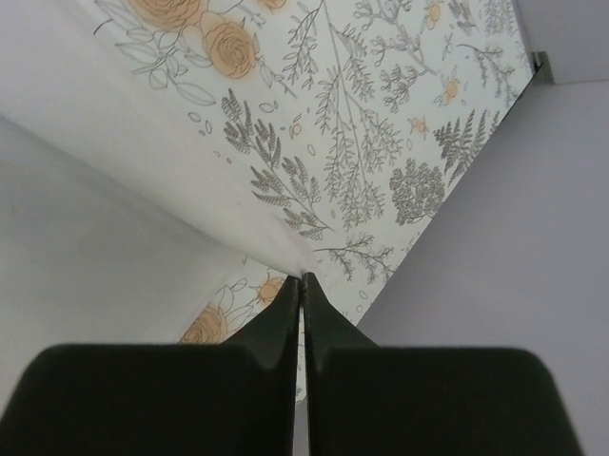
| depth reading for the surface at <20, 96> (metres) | 0.15 |
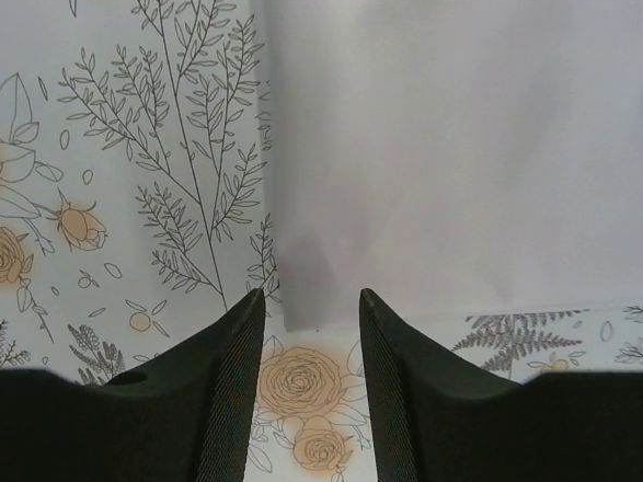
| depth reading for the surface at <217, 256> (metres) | 0.18 |
